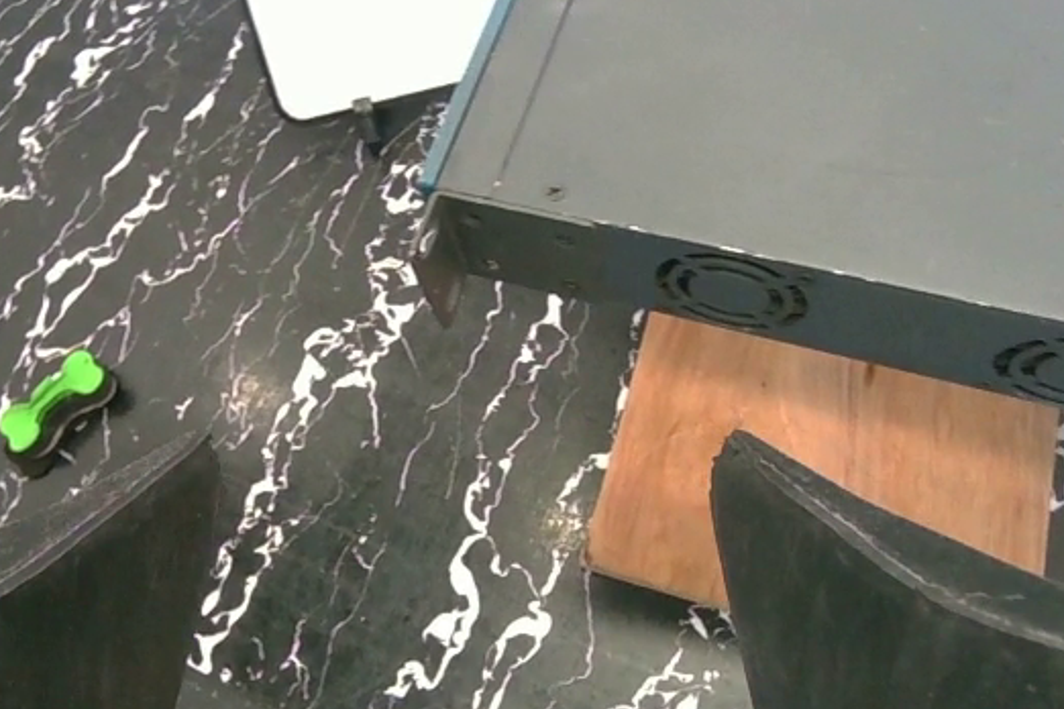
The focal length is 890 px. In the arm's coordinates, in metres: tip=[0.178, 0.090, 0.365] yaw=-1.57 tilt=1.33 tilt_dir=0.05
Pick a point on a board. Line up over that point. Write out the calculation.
Board: pixel (940, 447)
Where the gripper would land: (586, 654)
Offset right in the image ~ 0.195 m
Offset up in the image ~ 0.097 m
Image right, in the arm's axes = (cos(yaw), sin(yaw)) = (cos(-1.57), sin(-1.57)) = (0.001, -1.000)
Image up, in the arm's axes = (-sin(yaw), cos(yaw)) = (1.000, 0.001)
Move = offset right * image right + offset up * image up = 0.195 * (0.001, -1.000) + 0.097 * (1.000, 0.001) = (0.097, -0.195) m
New position = tip + move = (0.178, 0.090) + (0.097, -0.195) = (0.275, -0.105) m
Distance to move = sqrt(0.097**2 + (-0.195)**2) = 0.218 m
Already lined up (within 0.02 m)? 0.218 >= 0.02, so no
